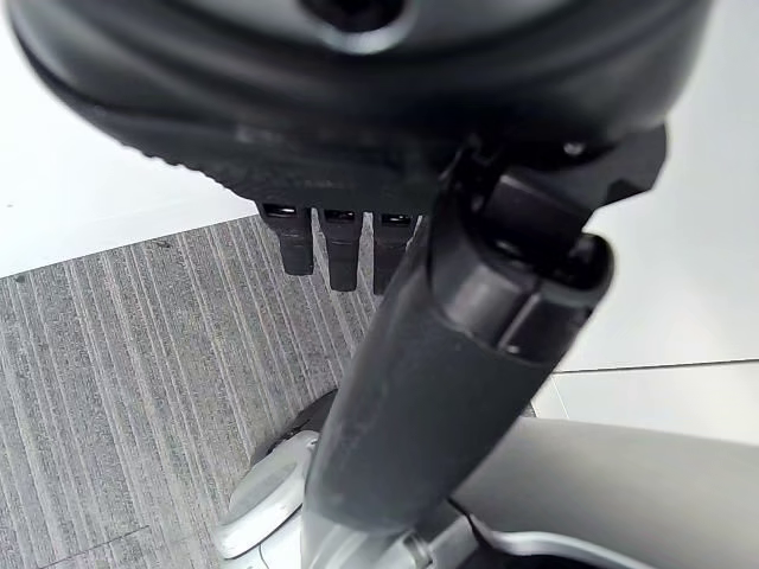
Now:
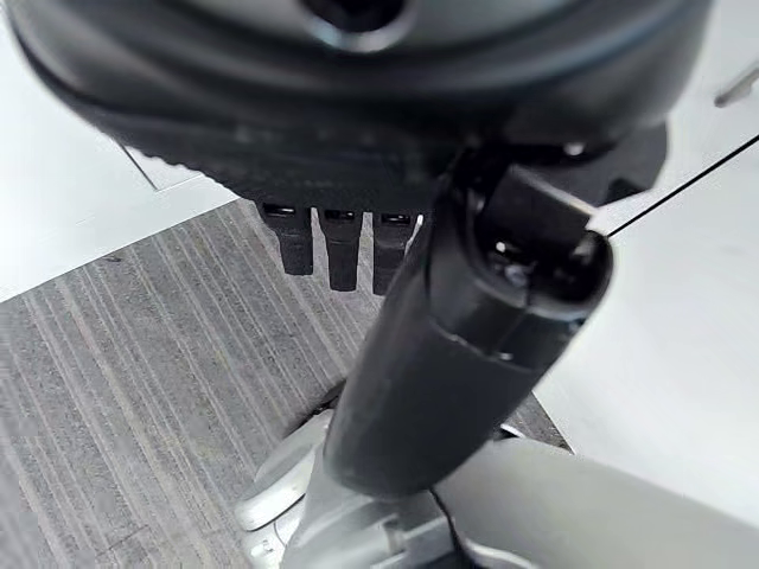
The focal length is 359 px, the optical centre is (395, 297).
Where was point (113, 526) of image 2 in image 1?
[114, 521]
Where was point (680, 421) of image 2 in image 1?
hidden
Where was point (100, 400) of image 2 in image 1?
[123, 388]
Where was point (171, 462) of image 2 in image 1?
[183, 466]
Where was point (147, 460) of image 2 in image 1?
[160, 459]
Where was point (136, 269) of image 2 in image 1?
[185, 259]
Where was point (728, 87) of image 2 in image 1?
out of view
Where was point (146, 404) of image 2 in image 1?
[169, 402]
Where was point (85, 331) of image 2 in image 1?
[122, 314]
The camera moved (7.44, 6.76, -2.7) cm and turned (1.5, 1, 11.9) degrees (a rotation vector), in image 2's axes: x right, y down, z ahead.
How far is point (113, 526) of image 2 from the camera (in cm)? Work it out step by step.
Match in image 1: (114, 521)
Lens distortion: small
Corrected for the turn = (114, 521) rotated by (-1.5, -1, -11.9) degrees = (154, 593)
Shift in y = 593 − 526 = 67 px
Pixels from centre = 593 − 297 = 296 px
Depth = (focal length × move down − pixels from centre × move ahead) ÷ shift = (359 × 6.76 − 296 × (-2.7)) ÷ 67 = (2426.84 − (-799.2)) ÷ 67 = 3226.04 ÷ 67 = 48.1 cm
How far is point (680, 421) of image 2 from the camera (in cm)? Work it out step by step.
Match in image 1: hidden, so can't triangulate
Depth ≈ 45.8 cm
